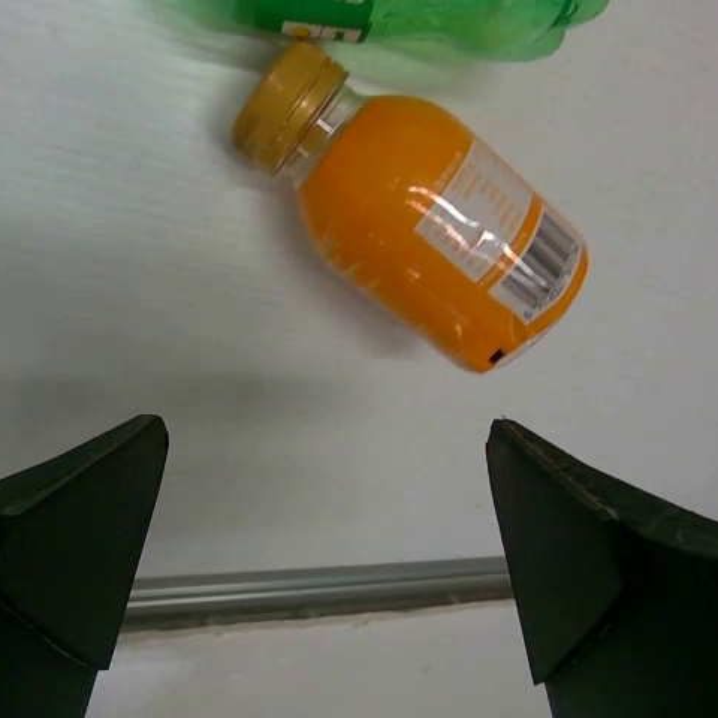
If every pixel's y were replaced by height minus y, which side would the green plastic bottle at 486,29 land on, left or right? -> Right
Sorting by position in the frame with the highest in the image listed first, which of the green plastic bottle at 486,29 or the orange bottle at 418,213 comes first? -> The green plastic bottle
Which edge of the photo, left or right, is the green plastic bottle at 486,29 nearer to? -> Right
